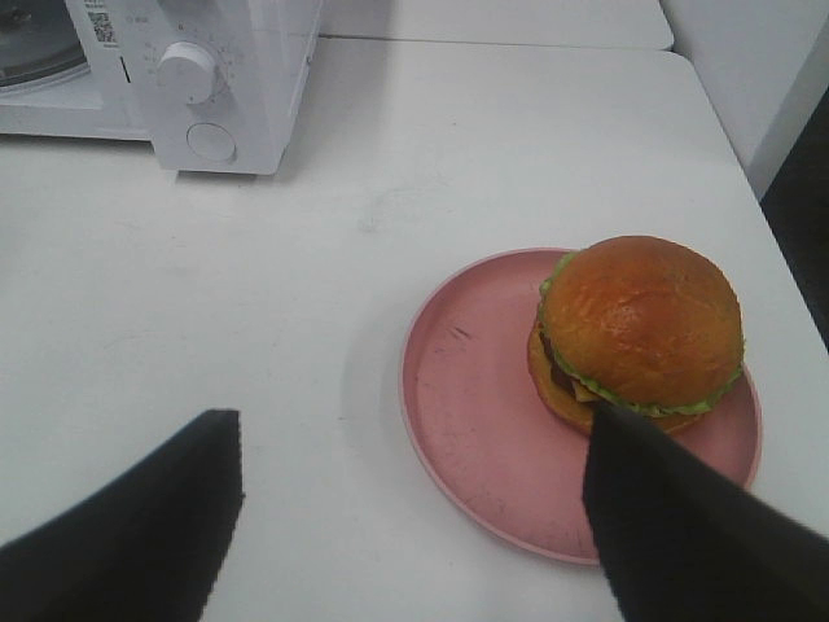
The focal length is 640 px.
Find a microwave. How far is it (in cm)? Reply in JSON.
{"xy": [200, 78], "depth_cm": 43.8}
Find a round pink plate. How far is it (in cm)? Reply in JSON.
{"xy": [501, 456], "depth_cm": 37.6}
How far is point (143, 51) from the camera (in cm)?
44.1
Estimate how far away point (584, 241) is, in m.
0.501
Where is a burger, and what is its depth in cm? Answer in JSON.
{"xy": [637, 329], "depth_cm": 31.9}
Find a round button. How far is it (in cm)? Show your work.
Position in the image: (211, 141)
Edge pixels: (188, 142), (235, 142)
Apparent size = 235 - 188 = 47 px
Actual size ≈ 3.6 cm
Distance = focal length * actual size / apparent size = 640 * 3.6 / 47 = 49.0 cm
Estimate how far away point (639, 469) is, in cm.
9.8
